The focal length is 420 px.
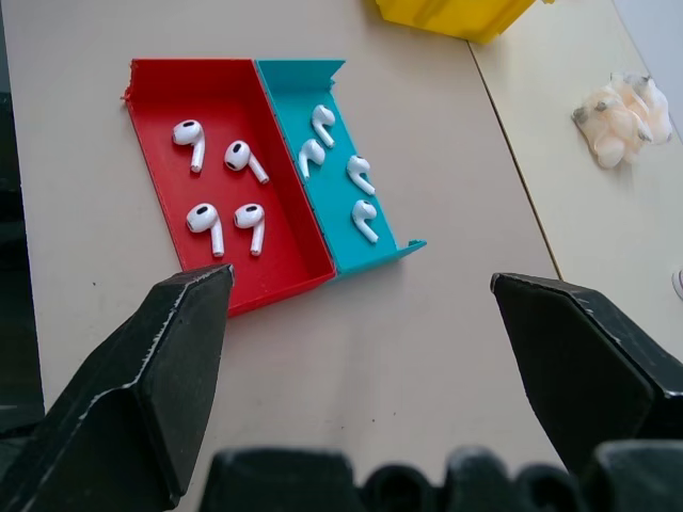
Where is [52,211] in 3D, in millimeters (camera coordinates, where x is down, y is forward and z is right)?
(-22, 213, -145)

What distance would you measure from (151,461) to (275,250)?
19.8cm

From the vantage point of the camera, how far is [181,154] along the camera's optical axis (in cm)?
25.1

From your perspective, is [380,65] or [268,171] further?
[380,65]

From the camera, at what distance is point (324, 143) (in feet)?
0.986

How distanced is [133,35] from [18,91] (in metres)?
0.077

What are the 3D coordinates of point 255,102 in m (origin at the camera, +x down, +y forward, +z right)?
(-0.096, 0.267, -0.052)

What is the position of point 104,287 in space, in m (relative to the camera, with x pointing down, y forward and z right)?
(0.017, 0.213, -0.118)

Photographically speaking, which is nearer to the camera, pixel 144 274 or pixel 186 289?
pixel 186 289

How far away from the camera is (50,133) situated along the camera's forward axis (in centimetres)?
22.5

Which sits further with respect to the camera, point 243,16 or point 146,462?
point 243,16

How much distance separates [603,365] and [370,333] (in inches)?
8.15

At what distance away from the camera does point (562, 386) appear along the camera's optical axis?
0.078 meters

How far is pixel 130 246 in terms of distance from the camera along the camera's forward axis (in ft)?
0.737

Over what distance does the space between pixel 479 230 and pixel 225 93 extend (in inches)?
8.64

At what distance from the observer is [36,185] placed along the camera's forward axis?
0.703 feet

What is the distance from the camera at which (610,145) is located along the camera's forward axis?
17.88 inches

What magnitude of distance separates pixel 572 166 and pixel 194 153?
0.384 metres

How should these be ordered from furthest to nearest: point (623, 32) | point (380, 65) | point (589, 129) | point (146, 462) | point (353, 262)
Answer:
point (623, 32) > point (589, 129) > point (380, 65) > point (353, 262) > point (146, 462)

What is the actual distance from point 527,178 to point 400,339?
0.737 ft

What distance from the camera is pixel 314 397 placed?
0.787ft

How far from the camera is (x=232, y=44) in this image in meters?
0.298

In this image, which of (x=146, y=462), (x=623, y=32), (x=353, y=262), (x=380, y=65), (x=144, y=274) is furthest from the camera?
(x=623, y=32)
